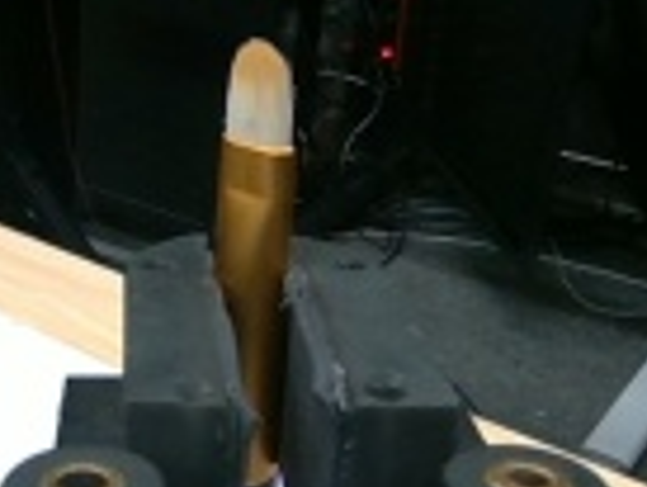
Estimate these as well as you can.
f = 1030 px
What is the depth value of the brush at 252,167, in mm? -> Close to 96 millimetres.
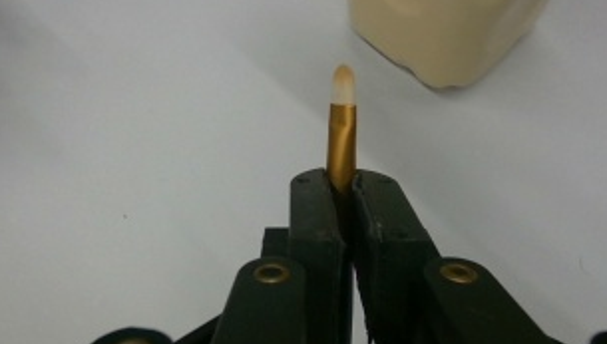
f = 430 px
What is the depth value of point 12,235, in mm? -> Close to 221 millimetres.
